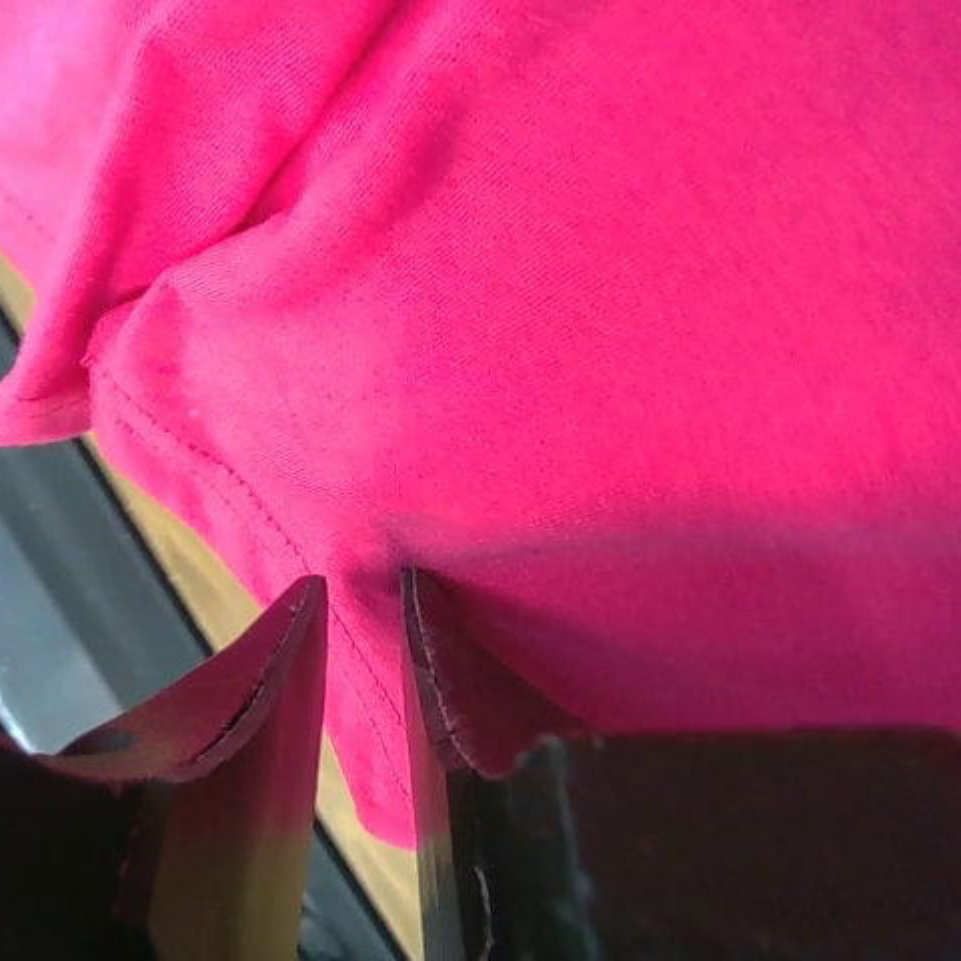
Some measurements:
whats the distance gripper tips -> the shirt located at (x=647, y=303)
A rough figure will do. Roughly 8 centimetres.
